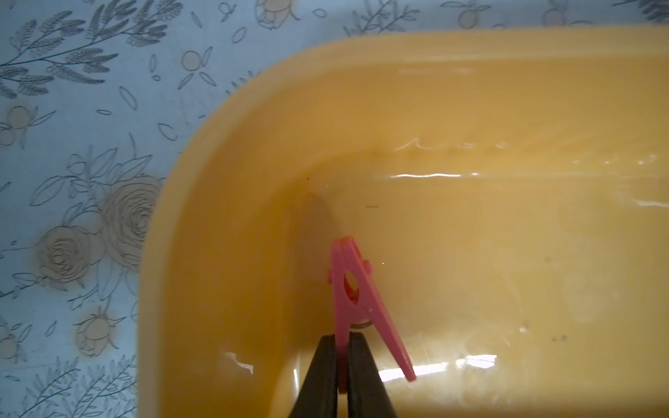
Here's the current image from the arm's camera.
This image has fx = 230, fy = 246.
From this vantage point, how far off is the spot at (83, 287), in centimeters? Approximately 11.5 centimeters
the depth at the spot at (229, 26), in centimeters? Approximately 11.0 centimeters
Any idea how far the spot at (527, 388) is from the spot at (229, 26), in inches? Approximately 7.9 inches
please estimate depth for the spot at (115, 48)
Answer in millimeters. Approximately 112 millimeters
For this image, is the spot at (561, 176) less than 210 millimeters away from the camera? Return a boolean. True
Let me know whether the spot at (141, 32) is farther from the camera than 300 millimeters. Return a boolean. False
